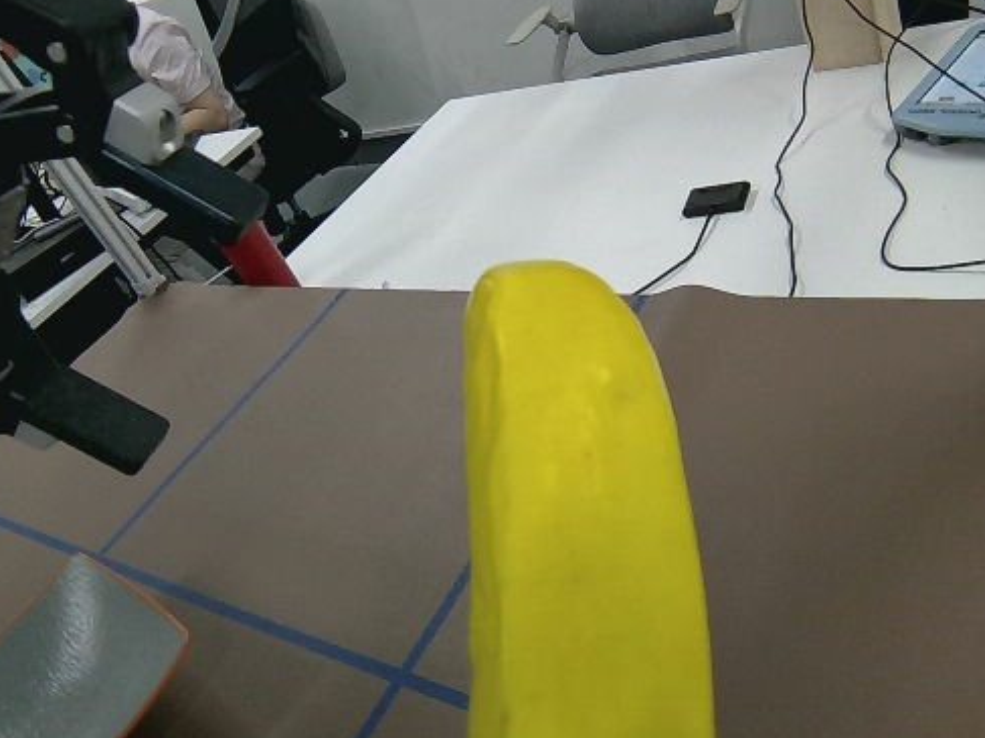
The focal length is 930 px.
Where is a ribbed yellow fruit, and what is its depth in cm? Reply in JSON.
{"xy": [591, 718], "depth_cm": 11.9}
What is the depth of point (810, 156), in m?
1.112
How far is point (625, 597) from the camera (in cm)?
12.5
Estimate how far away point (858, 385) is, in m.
0.655
